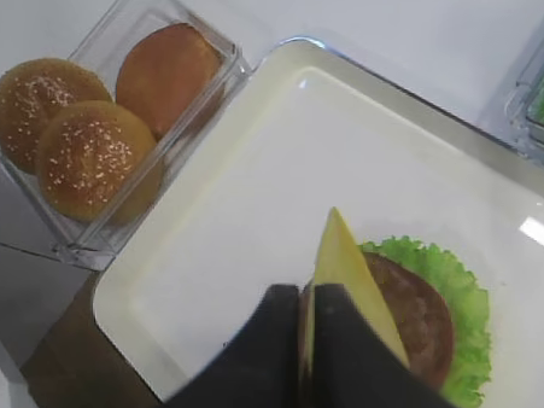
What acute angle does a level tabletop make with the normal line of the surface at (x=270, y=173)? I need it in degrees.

89°

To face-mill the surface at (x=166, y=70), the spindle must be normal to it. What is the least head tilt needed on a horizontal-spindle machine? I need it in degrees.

89°

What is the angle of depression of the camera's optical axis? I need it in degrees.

57°

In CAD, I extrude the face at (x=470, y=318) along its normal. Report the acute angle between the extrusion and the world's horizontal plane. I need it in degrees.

86°

